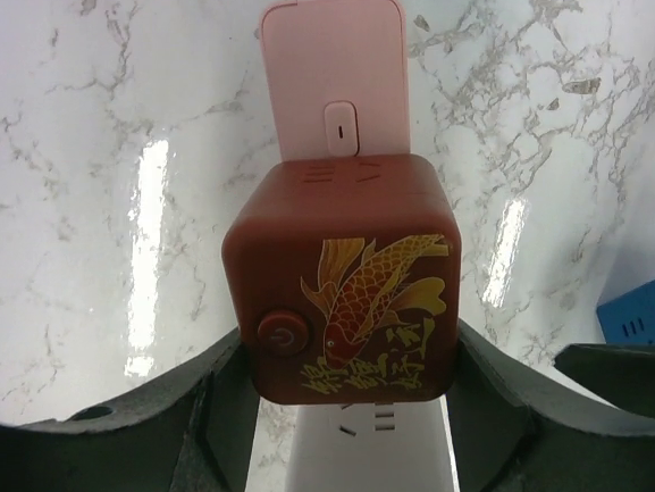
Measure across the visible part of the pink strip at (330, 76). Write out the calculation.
Physical size ≈ 4.2 cm
Opposite edges: (267, 81), (406, 72)
Size in the image = √((406 − 267)² + (81 − 72)²) = 139 px
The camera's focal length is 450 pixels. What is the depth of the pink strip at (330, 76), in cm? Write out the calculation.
Depth = focal length × physical size / size in the image = 450 × 4.2 / 139 = 13.6 cm
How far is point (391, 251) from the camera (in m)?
0.10
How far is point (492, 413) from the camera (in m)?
0.09
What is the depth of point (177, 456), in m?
0.07
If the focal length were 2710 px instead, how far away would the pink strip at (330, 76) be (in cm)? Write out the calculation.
Depth = focal length × physical size / size in the image = 2710 × 4.2 / 139 = 81.9 cm
